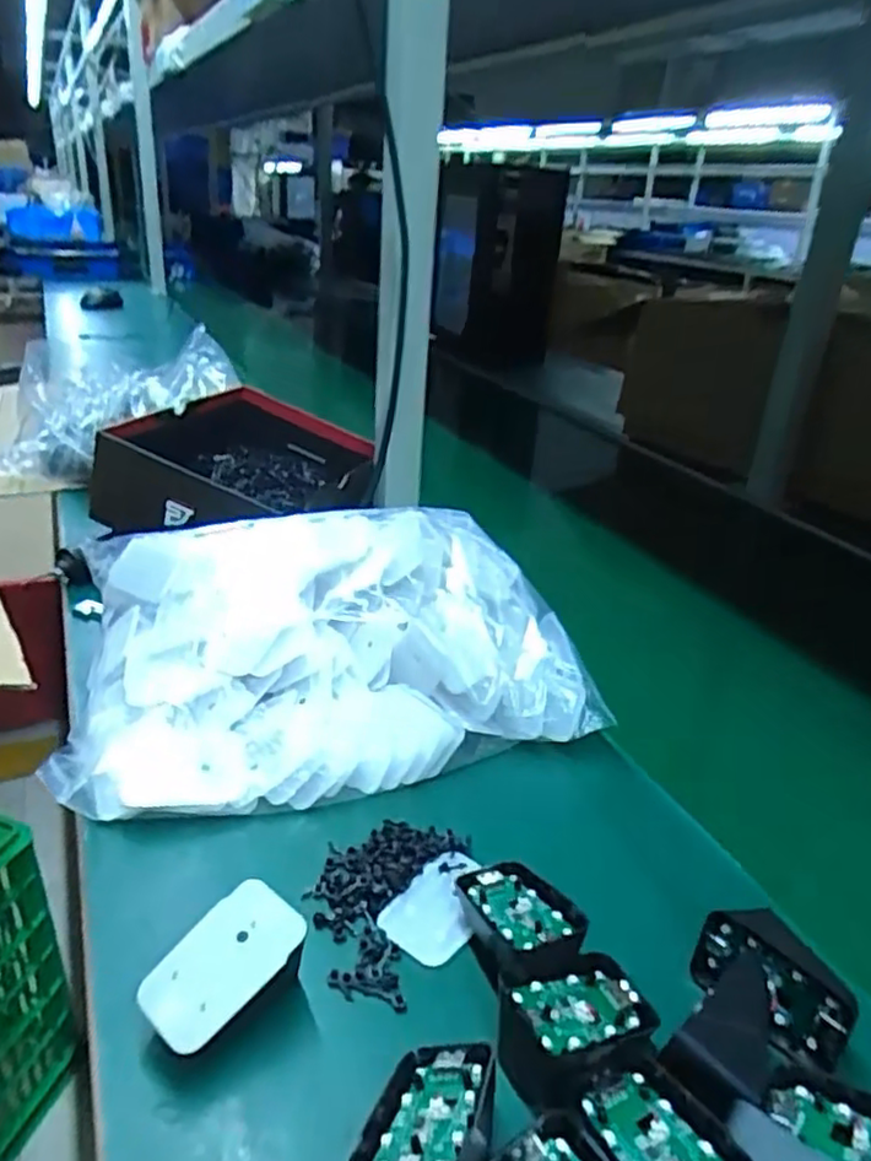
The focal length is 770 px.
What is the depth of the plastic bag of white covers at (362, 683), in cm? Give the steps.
Edge pixels: (39, 777), (610, 711)
True size ≈ 42.2 cm
Size in pixels = √((610 − 39)² + (777 − 711)²) = 575 px
Distance from the camera = focal length × true size / size in pixels = 770 × 42.2 / 575 = 56.5 cm
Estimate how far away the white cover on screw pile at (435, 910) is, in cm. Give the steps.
Edge pixels: (481, 868), (400, 950)
True size ≈ 6.2 cm
Size in pixels = √((481 − 400)² + (950 − 868)²) = 115 px
Distance from the camera = focal length × true size / size in pixels = 770 × 6.2 / 115 = 41.5 cm
